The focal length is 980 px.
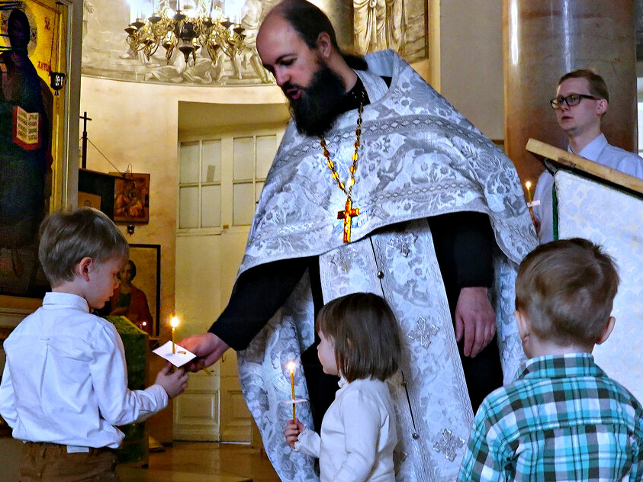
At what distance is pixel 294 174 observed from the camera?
3.30 meters

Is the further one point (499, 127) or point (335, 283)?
point (499, 127)

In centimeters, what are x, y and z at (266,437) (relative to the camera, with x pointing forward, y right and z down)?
(326, -18, 66)

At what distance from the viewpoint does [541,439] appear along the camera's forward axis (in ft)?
6.11

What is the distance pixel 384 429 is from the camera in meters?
2.69

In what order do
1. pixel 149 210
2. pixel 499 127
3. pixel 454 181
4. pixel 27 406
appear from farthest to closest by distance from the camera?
1. pixel 149 210
2. pixel 499 127
3. pixel 454 181
4. pixel 27 406

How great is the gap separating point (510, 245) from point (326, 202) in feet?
2.02

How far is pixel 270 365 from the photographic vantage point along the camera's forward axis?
3.27 m

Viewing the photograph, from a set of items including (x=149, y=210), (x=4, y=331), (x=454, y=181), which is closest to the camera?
(x=454, y=181)

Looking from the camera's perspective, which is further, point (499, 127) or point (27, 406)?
point (499, 127)

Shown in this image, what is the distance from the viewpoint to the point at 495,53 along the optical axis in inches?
451

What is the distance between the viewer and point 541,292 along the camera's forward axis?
1.93 metres

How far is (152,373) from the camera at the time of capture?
11.9 m

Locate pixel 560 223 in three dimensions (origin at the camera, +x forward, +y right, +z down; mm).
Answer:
(3113, 746, -56)

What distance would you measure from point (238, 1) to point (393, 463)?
1080cm

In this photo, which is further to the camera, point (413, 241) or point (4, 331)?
point (4, 331)

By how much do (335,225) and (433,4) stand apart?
30.6 feet

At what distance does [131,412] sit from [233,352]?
35.8 ft

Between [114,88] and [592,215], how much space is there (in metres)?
11.0

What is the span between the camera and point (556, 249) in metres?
1.97

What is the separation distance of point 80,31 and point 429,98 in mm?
4848

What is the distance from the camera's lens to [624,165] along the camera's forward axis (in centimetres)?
397

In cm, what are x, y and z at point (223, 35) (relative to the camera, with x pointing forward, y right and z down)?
(1217, -123, -256)
